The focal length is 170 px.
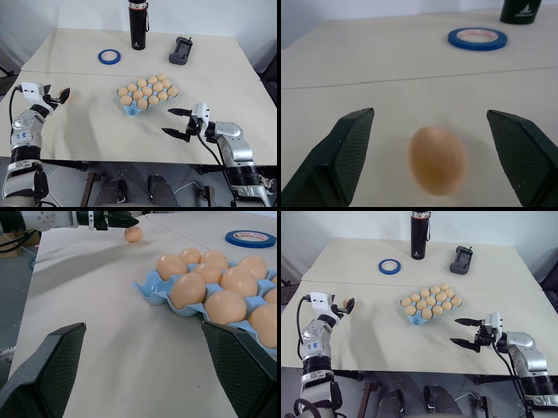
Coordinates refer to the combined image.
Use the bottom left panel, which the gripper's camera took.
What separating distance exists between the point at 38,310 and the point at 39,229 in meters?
0.225

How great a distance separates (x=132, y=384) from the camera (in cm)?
16.4

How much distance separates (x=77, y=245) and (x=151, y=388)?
48.0cm

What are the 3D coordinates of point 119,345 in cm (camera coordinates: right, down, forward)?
(-2.0, 3.6, 20.1)

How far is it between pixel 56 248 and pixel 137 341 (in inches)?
17.38

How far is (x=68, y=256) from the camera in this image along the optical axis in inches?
17.49

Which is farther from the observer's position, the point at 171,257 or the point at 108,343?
the point at 171,257

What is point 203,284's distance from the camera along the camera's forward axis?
0.224m

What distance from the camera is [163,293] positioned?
0.769 ft

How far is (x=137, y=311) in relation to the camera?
0.248m

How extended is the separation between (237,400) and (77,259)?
0.436 m

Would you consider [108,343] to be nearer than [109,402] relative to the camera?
No

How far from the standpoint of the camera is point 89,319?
242mm

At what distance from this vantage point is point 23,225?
1.141 feet

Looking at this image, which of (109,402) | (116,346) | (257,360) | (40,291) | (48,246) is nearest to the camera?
(257,360)

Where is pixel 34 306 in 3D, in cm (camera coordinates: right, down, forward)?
(-16.8, -1.4, 27.9)

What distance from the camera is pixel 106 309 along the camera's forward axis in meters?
0.255
